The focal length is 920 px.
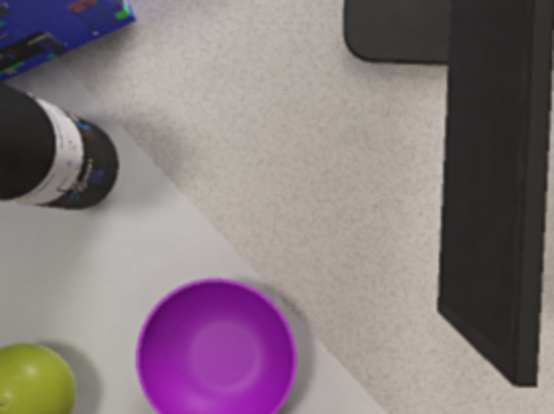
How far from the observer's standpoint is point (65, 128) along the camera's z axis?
66.3 centimetres

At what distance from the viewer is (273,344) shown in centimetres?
75.4

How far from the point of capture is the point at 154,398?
740 mm

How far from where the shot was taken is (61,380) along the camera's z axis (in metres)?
0.727

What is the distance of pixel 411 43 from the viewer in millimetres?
754

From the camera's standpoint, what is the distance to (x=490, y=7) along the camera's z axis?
410mm

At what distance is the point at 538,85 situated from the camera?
0.965ft

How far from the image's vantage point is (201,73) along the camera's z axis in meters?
0.782
